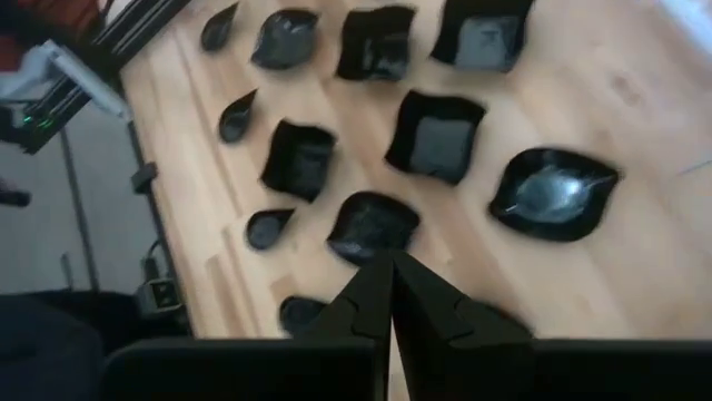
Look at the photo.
Of pixel (577, 205) and pixel (494, 117), the camera is farther from pixel (494, 117).
From the viewpoint of this photo, pixel (544, 316) is 34.1 cm away.
Going straight from pixel (177, 241) to pixel (544, 316) covers 48.3 cm.
The z-distance from the camera to pixel (432, 367) is 6.7 cm.
In this photo, of pixel (655, 22) and pixel (177, 241), the more distant one is pixel (177, 241).
From the look of it, pixel (541, 20) is 36.4 cm from the camera.
